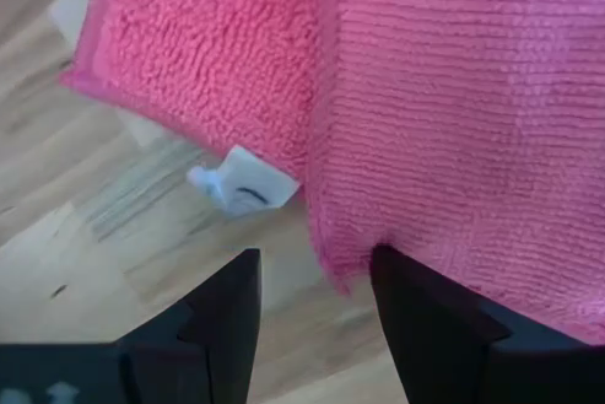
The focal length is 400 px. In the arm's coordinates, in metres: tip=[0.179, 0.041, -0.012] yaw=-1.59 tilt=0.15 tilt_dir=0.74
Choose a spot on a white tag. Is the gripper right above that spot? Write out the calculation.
White tag: pixel (246, 186)
Spot straight below the gripper: (315, 260)
Gap right in the image ≈ -0.019 m
Gap up in the image ≈ 0.022 m
Image right, in the arm's axes = (cos(yaw), sin(yaw)) = (cos(-1.59), sin(-1.59)) = (-0.019, -1.000)
Image up, in the arm's axes = (-sin(yaw), cos(yaw)) = (1.000, -0.019)
Move = gap right · image right + gap up · image up = -0.019 · (-0.019, -1.000) + 0.022 · (1.000, -0.019) = (0.022, 0.019) m
Target = tip + move = (0.179, 0.041) + (0.022, 0.019) = (0.201, 0.060) m
Length of the move = √(0.022² + 0.019²) = 0.029 m
Lined up (within 0.02 m)? 0.029 ≥ 0.02, so no
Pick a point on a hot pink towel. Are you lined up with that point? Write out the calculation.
Hot pink towel: pixel (450, 93)
Spot straight below the gripper: (315, 260)
Gap right in the image ≈ 0.031 m
Gap up in the image ≈ 0.046 m
Image right, in the arm's axes = (cos(yaw), sin(yaw)) = (cos(-1.59), sin(-1.59)) = (-0.019, -1.000)
Image up, in the arm's axes = (-sin(yaw), cos(yaw)) = (1.000, -0.019)
Move = gap right · image right + gap up · image up = 0.031 · (-0.019, -1.000) + 0.046 · (1.000, -0.019) = (0.045, -0.032) m
Target = tip + move = (0.179, 0.041) + (0.045, -0.032) = (0.224, 0.009) m
Length of the move = √(0.045² + (-0.032)²) = 0.055 m
Lined up (within 0.02 m)? 0.055 ≥ 0.02, so no
